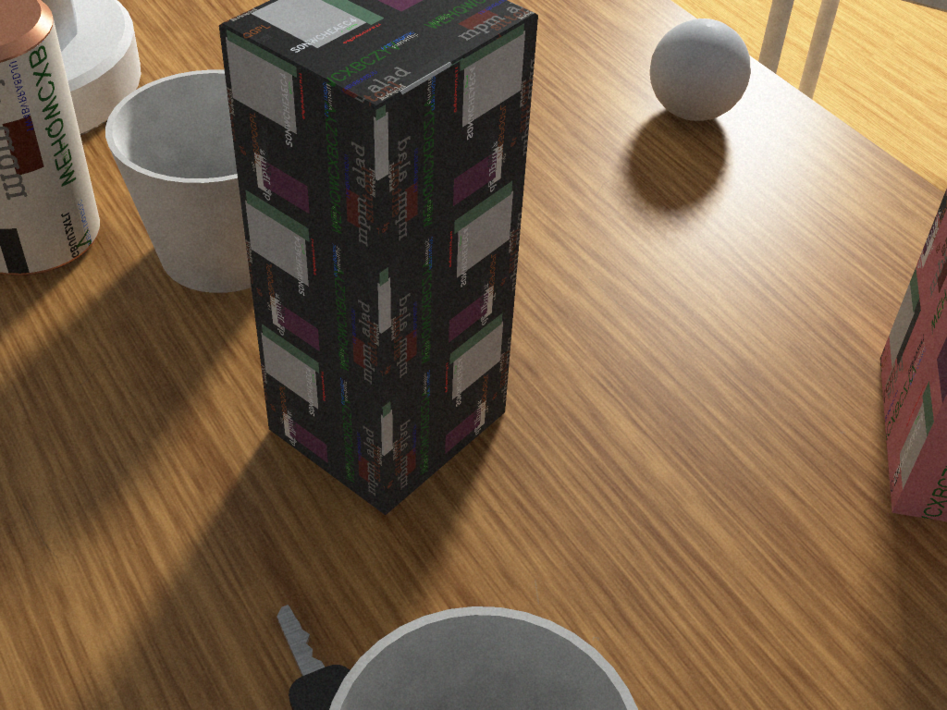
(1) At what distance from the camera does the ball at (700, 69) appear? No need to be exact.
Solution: 658 mm
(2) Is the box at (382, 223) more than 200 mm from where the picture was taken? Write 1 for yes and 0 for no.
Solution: 1
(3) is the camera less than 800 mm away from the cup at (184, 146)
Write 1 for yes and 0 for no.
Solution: 1
